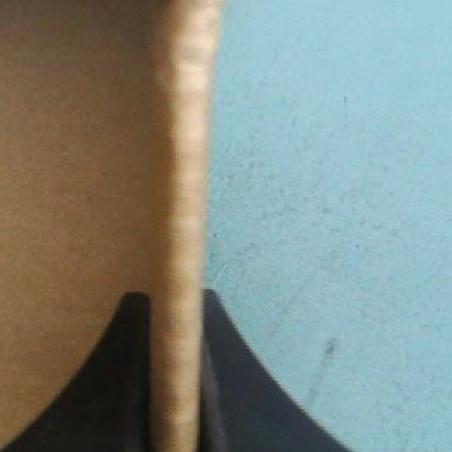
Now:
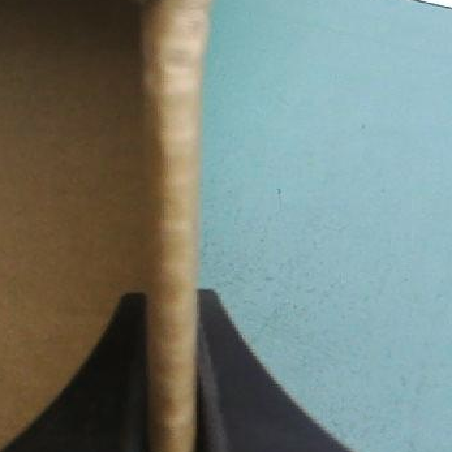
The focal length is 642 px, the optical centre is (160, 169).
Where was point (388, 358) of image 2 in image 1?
out of view
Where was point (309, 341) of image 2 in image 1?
[371, 288]
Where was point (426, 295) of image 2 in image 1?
out of view
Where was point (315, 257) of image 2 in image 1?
[384, 186]
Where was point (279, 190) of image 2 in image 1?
[343, 100]
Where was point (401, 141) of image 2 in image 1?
out of view
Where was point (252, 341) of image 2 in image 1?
[302, 286]
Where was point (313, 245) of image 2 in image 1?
[381, 171]
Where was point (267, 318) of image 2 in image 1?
[322, 258]
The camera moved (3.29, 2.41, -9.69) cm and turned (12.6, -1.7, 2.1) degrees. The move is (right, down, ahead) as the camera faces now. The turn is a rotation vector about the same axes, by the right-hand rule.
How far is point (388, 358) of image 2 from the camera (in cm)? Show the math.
In image 1: out of view, so can't triangulate
Estimated depth ≈ 42.7 cm
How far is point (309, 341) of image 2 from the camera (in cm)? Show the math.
In image 1: (371, 288)
Lens distortion: small
Without the rotation = (371, 288) rotated by (-12.6, 1.7, -2.1) degrees = (415, 436)
Disparity in x = 415 - 309 = 106 px
Pixels from centre = 415 - 160 = 255 px
Depth = (focal length · move right - pixels from centre · move ahead) / disparity = (642 · 3.29 - 255 · (-9.69)) / 106 = (2112.18 - (-2470.95)) / 106 = 4583.13 / 106 = 43.2 cm
